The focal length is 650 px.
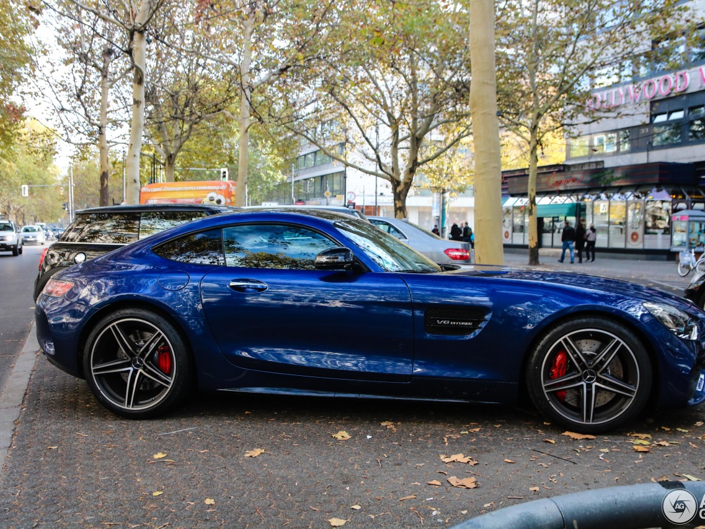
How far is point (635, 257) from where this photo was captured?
29.7 m

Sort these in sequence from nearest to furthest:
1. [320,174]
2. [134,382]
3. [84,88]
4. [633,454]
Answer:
[633,454]
[134,382]
[84,88]
[320,174]

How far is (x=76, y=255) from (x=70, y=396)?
11.0ft

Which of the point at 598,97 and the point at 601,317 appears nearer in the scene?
the point at 601,317

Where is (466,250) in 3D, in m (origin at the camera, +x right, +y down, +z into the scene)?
(1.99, -0.25, 11.31)

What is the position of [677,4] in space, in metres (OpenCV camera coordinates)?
(11.83, -9.46, 23.60)

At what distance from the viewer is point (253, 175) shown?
244 feet

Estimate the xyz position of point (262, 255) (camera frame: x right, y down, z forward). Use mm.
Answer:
(-613, -63, 4437)

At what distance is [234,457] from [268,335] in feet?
2.76

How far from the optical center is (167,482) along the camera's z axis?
10.9ft

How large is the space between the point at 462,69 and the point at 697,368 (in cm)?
2130

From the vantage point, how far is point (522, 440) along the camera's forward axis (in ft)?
12.8

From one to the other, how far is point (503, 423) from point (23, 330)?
703cm

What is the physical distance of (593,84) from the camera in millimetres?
23213

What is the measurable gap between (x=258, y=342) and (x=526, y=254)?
3369cm

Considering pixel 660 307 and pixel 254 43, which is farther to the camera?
pixel 254 43

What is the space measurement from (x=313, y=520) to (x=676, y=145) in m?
31.3

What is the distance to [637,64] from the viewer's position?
22408 millimetres

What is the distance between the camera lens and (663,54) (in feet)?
69.7

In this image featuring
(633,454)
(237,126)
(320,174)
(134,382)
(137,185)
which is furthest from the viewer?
(320,174)

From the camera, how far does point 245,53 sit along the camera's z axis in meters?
21.2

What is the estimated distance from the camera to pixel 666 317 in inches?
154

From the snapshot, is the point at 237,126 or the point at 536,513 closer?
the point at 536,513
